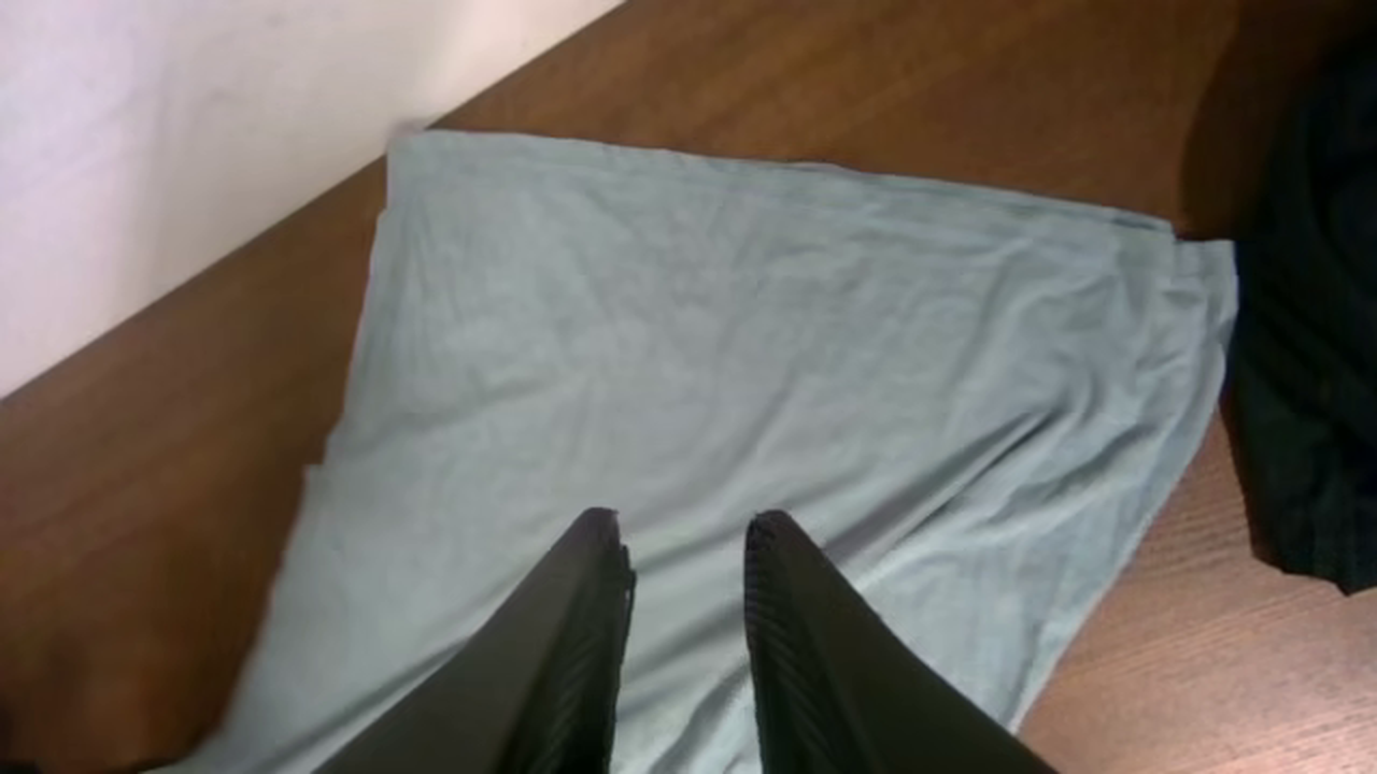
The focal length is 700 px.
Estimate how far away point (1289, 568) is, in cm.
30.9
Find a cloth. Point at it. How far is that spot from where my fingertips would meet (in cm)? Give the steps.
Where the fingertips would meet: pixel (681, 641), depth: about 9.5 cm
Cloth: pixel (685, 340), depth: about 39.6 cm
Ahead = object depth - fingertip depth = 39.6 - 9.5 = 30.1 cm
Right of the fingertips: about 0.2 cm
Down from the fingertips: about -6.0 cm
Total distance = sqrt(ahead^2 + right^2 + down^2) = sqrt(30.1^2 + 0.2^2 + (-6.0)^2) = 30.7 cm
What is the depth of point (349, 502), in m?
0.44
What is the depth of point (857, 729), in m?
0.05
